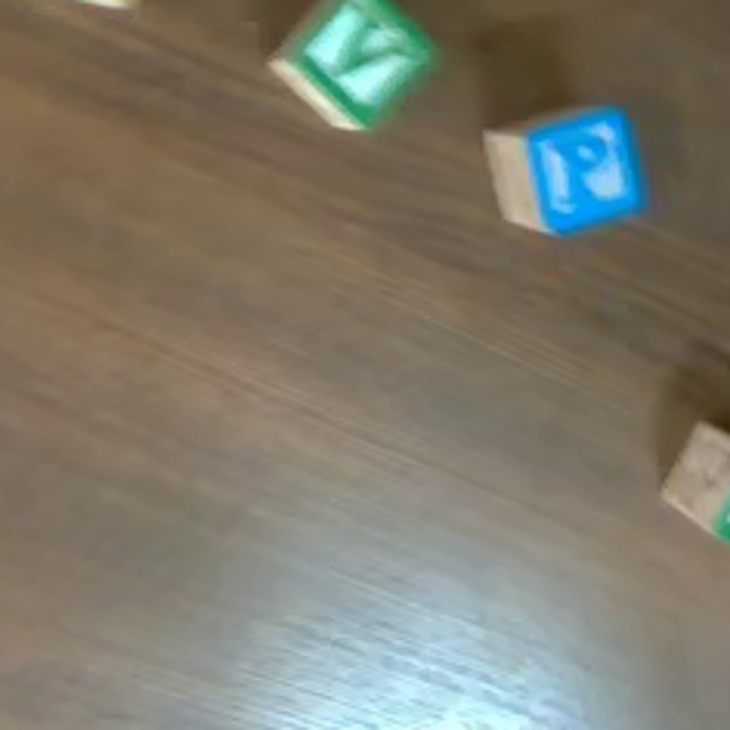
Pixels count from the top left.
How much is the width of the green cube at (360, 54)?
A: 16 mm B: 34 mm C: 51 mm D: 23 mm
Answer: B: 34 mm
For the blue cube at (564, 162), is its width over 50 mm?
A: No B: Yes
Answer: A: No
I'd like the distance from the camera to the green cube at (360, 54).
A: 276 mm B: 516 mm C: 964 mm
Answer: A: 276 mm
